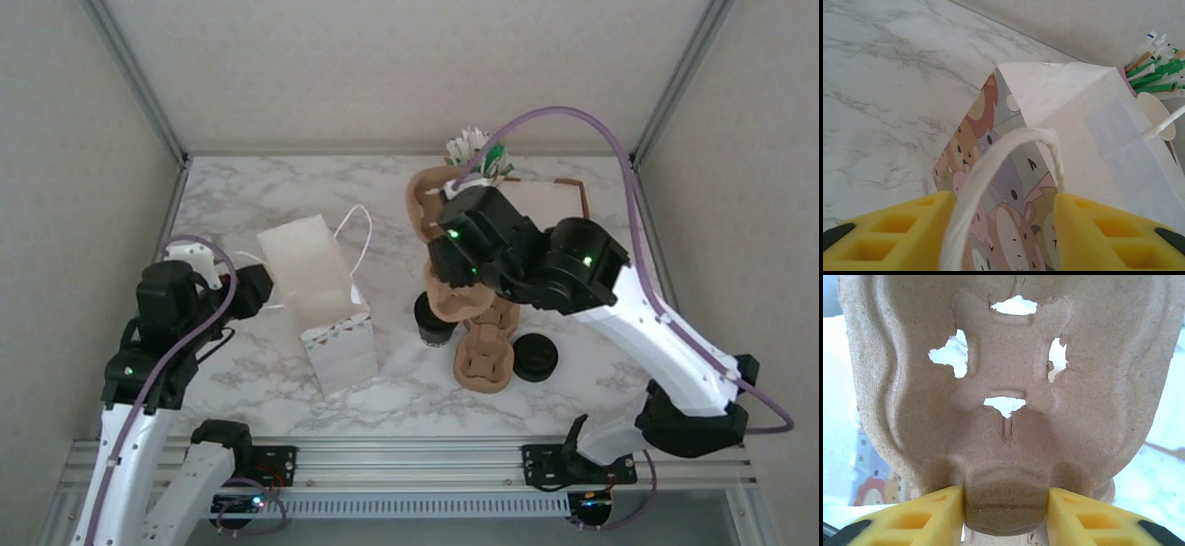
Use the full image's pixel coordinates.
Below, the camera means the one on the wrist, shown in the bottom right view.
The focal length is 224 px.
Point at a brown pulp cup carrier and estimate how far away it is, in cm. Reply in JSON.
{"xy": [1004, 388], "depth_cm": 10.8}
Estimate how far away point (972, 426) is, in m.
0.103
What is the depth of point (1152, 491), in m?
0.422
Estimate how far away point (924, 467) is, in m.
0.087
